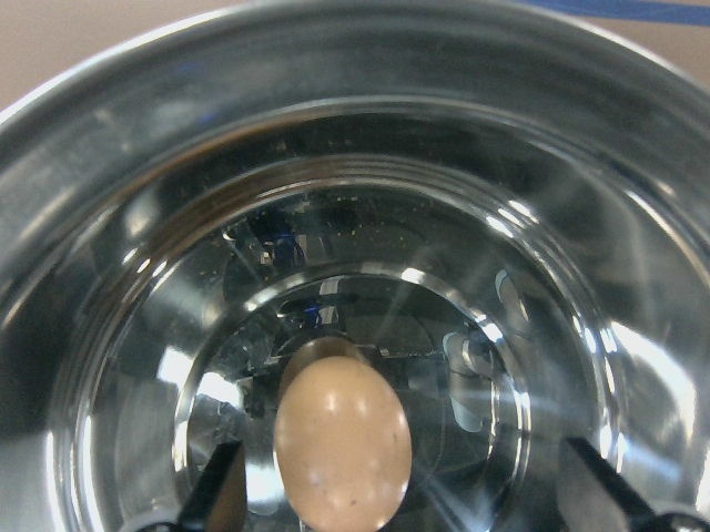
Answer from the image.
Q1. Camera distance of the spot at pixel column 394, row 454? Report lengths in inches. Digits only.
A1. 6.0

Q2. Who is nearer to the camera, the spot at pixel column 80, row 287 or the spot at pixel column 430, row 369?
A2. spot at pixel column 80, row 287

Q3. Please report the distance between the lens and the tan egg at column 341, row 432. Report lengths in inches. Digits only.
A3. 5.9

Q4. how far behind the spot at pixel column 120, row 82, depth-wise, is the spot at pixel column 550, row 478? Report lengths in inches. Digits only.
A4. 3.9

